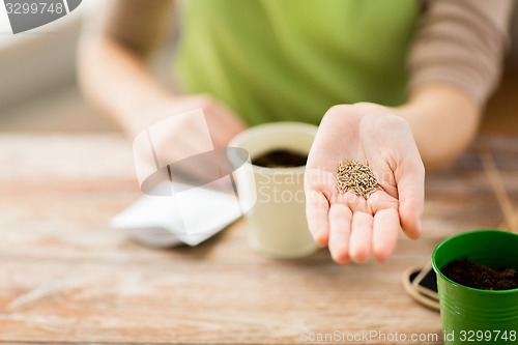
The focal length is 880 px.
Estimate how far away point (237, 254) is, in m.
0.692
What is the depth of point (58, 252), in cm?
70.2
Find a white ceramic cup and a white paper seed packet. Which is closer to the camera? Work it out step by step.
White ceramic cup: pixel (277, 191), depth ≈ 65.7 cm
White paper seed packet: pixel (178, 217), depth ≈ 72.9 cm
Depths: 65.7 < 72.9
Closer: white ceramic cup
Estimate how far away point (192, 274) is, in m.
0.670
